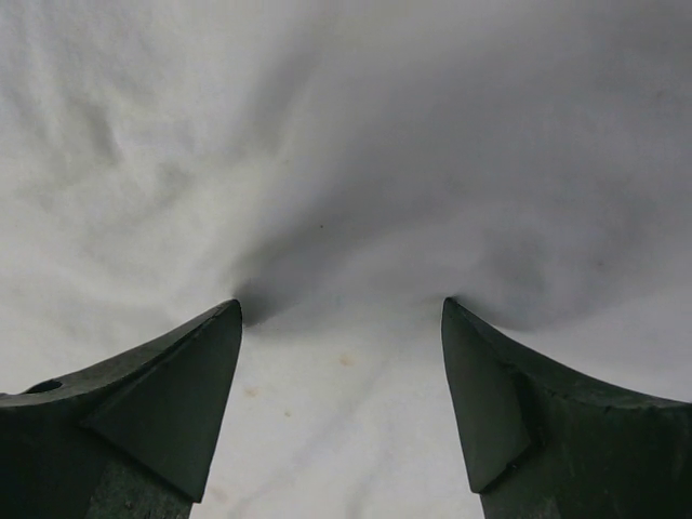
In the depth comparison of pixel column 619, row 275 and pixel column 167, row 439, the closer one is pixel column 167, row 439.
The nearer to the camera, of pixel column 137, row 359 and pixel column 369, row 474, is pixel column 137, row 359.
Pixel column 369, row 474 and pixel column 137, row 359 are 0.157 meters apart.
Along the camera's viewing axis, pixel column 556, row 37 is 0.100 meters out.
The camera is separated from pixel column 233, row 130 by 0.124 meters.
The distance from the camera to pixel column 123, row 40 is 0.115 meters.
